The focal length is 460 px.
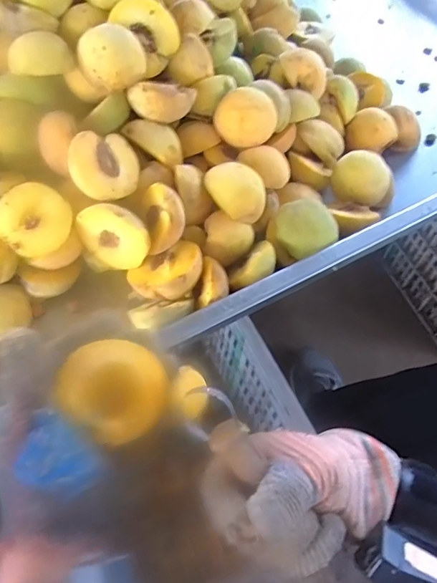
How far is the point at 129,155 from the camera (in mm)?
463

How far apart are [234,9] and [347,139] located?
0.737ft

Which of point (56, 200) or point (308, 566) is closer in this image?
point (308, 566)

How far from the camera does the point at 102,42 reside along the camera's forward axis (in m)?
0.434

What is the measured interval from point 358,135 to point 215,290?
326 mm

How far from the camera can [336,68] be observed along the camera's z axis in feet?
2.314

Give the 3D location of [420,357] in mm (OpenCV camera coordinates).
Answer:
(400, 131, 910)

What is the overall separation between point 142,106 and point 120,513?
0.380 metres

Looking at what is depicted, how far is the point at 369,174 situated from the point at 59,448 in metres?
0.443

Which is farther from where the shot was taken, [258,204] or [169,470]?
[258,204]

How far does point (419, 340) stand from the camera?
93.2cm

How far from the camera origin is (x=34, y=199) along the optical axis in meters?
0.427

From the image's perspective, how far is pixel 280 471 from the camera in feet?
0.883

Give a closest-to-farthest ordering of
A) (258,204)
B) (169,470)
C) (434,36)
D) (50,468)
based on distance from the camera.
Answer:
(50,468), (169,470), (258,204), (434,36)

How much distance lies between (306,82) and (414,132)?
0.178m

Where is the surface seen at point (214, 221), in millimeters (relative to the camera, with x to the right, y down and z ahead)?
(-4, -72, 471)

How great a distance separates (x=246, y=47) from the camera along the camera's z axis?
61.9 cm

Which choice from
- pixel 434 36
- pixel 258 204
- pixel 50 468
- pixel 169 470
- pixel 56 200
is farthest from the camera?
pixel 434 36

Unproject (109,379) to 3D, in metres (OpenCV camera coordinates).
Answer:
(-0.070, 0.057, 0.297)

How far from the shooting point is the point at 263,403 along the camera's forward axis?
58.5cm

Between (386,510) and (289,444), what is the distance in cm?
7.6

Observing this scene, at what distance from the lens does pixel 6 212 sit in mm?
422

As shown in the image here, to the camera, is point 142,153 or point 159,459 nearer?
point 159,459
